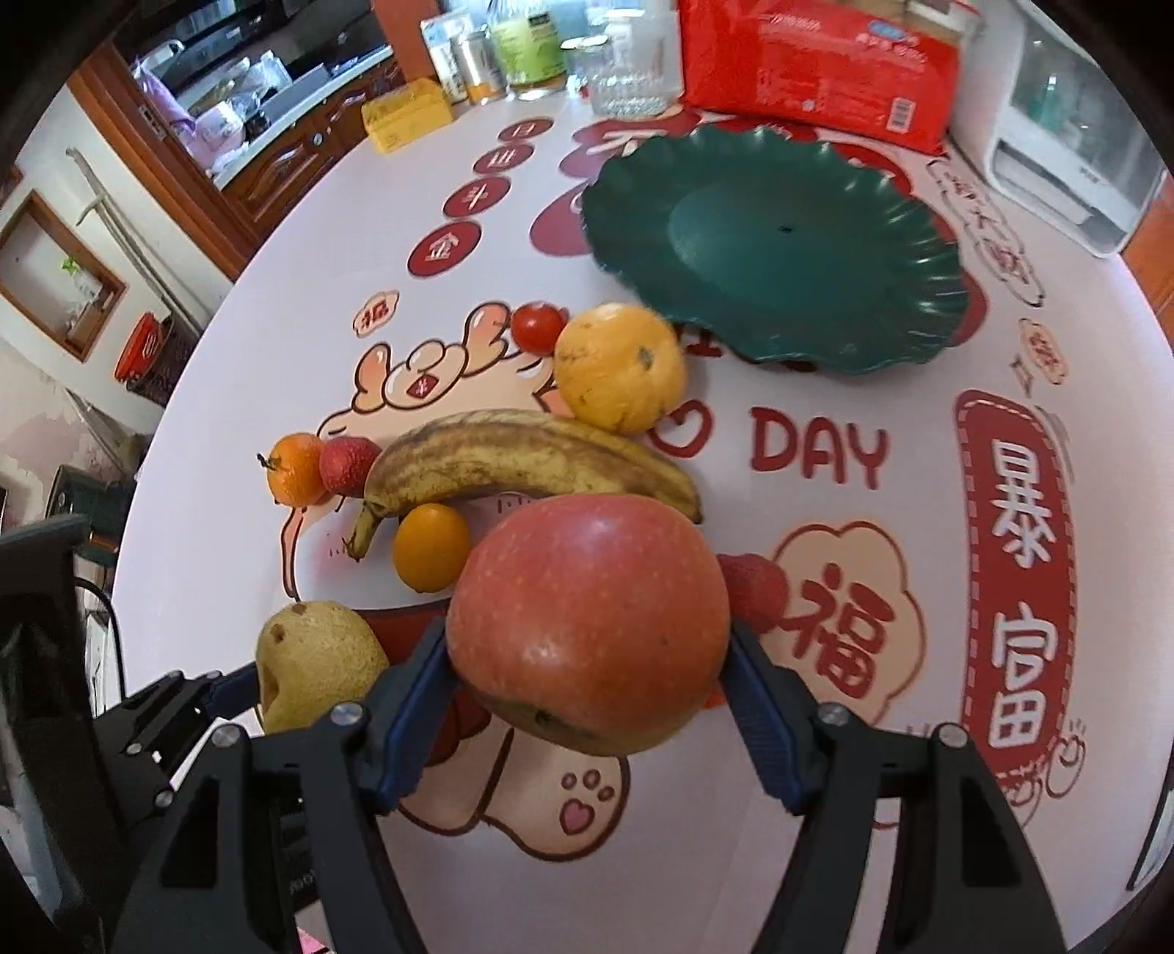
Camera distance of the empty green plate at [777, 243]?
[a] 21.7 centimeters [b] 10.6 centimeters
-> [a] 21.7 centimeters
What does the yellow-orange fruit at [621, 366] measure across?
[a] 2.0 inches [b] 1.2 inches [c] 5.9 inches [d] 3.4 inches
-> [a] 2.0 inches
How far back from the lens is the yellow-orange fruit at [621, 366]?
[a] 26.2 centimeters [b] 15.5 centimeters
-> [b] 15.5 centimeters
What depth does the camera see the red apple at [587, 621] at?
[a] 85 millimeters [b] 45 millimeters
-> [a] 85 millimeters
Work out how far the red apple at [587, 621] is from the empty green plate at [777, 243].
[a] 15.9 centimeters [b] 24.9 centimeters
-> [b] 24.9 centimeters
